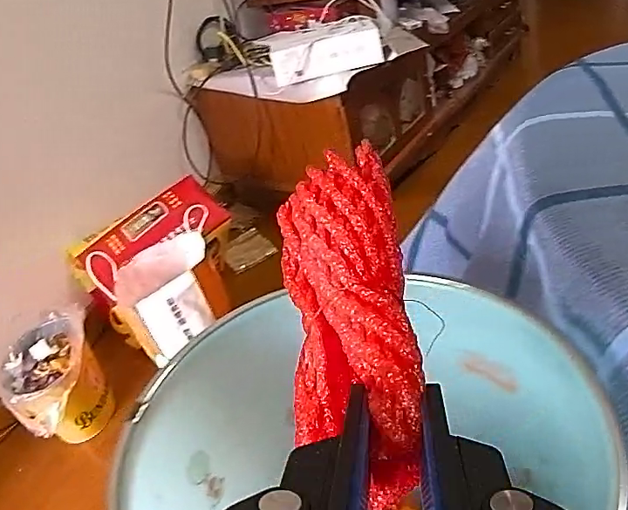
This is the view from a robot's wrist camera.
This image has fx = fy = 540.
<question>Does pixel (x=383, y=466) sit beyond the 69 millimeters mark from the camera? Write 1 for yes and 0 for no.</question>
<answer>1</answer>
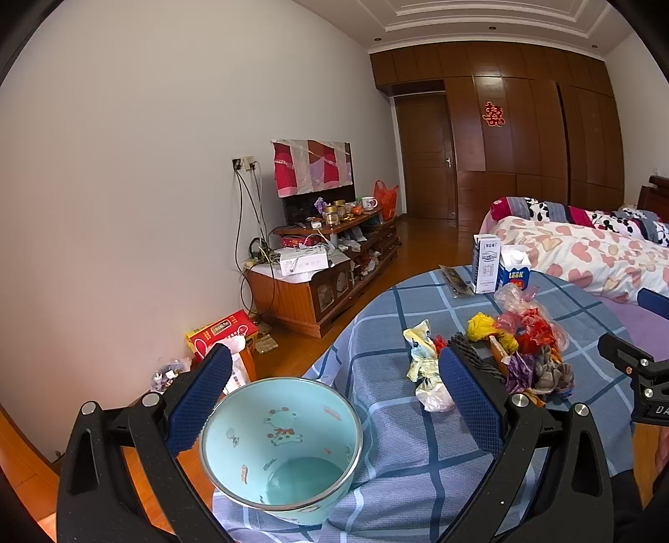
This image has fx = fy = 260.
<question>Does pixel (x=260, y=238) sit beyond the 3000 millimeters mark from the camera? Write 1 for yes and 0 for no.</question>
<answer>0</answer>
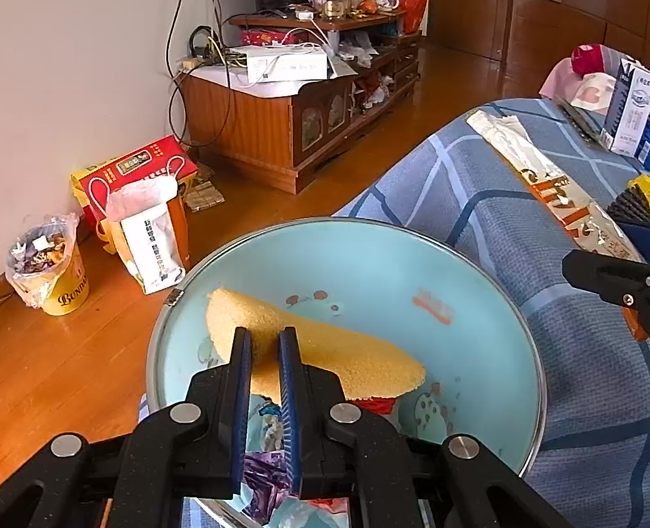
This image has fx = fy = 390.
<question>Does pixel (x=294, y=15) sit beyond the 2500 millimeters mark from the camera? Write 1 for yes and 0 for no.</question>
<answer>0</answer>
